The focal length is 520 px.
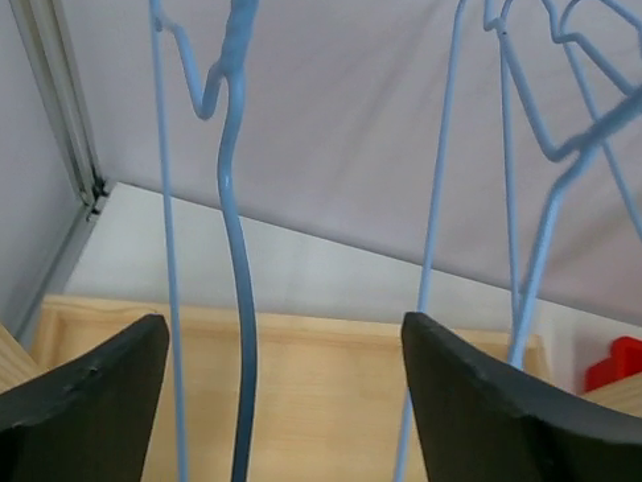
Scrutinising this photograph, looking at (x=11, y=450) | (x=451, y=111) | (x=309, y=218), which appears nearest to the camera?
(x=11, y=450)

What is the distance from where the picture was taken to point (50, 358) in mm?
506

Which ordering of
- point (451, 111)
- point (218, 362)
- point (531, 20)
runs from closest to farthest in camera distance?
1. point (531, 20)
2. point (451, 111)
3. point (218, 362)

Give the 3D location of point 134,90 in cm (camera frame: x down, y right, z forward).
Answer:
(-16.1, -19.9, 54.2)

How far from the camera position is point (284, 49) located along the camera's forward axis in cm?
46.3

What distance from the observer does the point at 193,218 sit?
66.5 cm

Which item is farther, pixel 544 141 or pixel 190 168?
pixel 190 168

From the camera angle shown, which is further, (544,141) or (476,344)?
(476,344)

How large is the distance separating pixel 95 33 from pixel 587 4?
42.0cm

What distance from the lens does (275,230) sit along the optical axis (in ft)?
2.237

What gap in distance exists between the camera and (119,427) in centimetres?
10.5

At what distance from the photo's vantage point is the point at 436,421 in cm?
11.9

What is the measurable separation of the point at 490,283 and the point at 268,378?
0.335 m

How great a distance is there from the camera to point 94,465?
0.301ft

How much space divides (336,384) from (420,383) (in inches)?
18.22

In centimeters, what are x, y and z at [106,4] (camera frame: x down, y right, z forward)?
(-21.3, -19.4, 46.0)

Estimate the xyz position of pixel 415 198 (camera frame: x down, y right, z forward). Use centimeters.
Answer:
(-4.9, 10.7, 59.8)

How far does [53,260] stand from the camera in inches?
24.75

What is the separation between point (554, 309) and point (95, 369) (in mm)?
711

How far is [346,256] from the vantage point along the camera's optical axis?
26.95 inches

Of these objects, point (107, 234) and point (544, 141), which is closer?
point (544, 141)

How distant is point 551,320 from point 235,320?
1.378 feet

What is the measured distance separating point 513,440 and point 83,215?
68.6 cm
